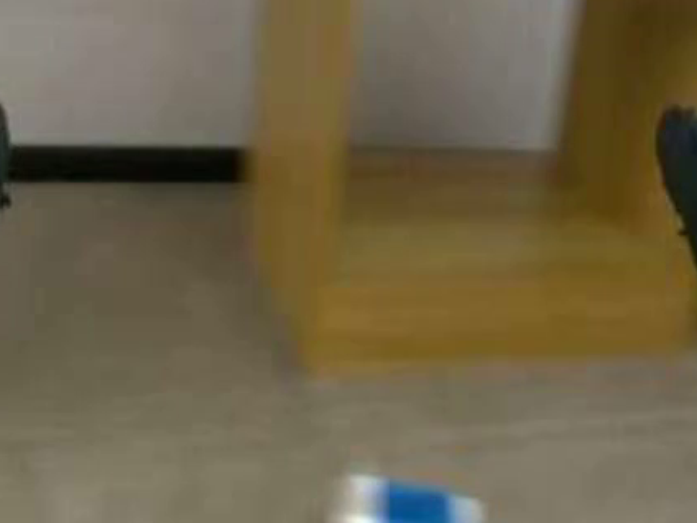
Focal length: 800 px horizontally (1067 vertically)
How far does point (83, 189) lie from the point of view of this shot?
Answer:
approximately 1.27 meters
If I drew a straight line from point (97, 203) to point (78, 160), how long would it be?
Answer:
approximately 0.08 meters
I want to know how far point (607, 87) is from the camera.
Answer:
approximately 1.28 meters
